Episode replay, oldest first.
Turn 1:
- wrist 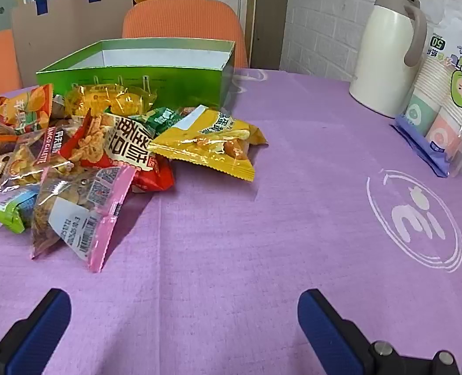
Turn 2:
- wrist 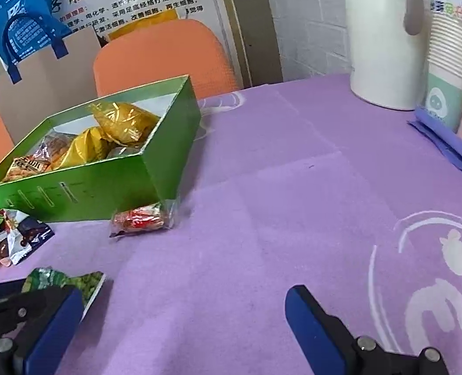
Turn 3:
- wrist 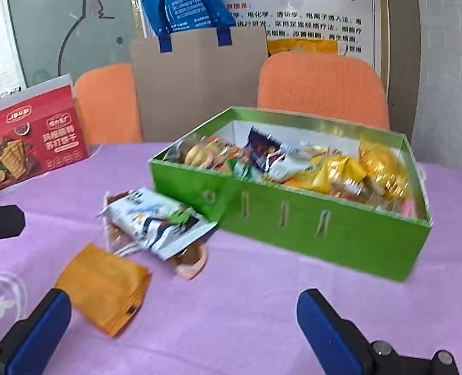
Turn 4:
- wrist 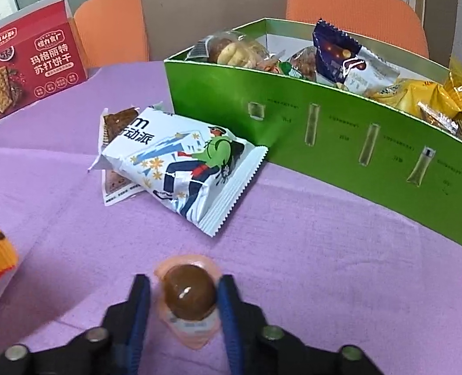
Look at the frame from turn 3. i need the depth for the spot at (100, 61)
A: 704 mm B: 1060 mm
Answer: B
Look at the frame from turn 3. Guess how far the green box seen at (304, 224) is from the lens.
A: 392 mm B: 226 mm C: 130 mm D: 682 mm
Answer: B
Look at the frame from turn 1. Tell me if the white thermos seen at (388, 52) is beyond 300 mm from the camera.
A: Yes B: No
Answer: A
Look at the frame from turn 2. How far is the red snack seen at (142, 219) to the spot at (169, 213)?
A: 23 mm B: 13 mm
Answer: A
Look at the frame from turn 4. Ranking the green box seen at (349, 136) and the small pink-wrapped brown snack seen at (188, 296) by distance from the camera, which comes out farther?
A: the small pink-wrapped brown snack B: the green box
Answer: B
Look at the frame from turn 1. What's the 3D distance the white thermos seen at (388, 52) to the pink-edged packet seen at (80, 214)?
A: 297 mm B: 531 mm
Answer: B
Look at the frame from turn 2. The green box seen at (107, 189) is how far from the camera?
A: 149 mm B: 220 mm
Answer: B
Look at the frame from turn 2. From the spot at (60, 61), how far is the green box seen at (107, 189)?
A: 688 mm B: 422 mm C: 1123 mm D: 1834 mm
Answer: A
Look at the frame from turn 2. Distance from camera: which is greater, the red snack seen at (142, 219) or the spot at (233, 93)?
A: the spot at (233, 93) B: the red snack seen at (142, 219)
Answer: A
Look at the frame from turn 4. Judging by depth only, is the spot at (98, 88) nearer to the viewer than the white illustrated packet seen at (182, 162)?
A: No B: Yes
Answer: A
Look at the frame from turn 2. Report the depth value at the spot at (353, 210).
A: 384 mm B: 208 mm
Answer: B
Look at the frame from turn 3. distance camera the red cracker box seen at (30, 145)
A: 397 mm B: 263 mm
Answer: A
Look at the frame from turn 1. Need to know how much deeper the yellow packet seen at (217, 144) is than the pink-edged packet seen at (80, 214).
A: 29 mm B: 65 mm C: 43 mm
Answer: B
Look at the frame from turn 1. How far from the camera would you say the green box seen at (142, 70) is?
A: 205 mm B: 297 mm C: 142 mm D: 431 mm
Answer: B
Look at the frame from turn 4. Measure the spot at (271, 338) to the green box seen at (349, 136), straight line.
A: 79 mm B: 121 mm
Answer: B
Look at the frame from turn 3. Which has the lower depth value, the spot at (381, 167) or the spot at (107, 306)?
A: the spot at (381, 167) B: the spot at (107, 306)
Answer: B
